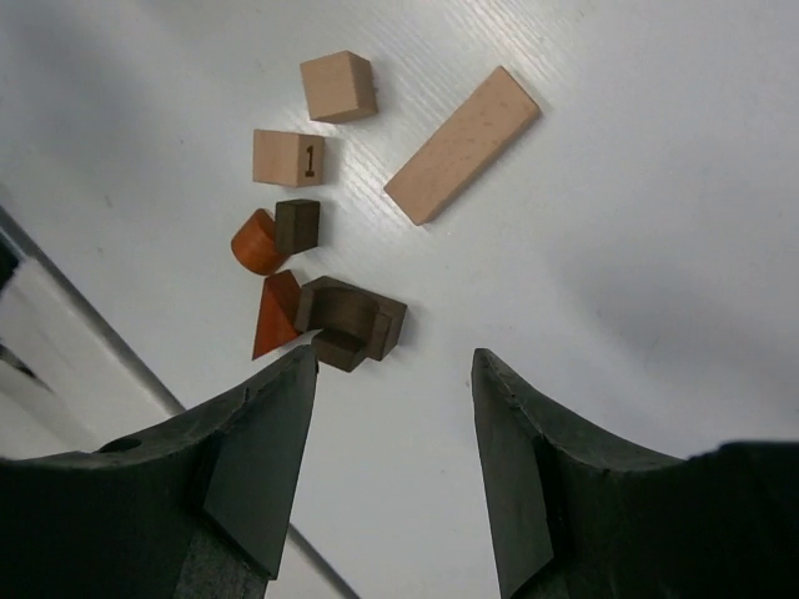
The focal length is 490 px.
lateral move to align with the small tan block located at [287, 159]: 6.4 centimetres left
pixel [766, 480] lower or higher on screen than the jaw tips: lower
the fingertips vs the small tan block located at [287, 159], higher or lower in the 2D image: lower
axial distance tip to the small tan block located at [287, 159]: 15.3 centimetres
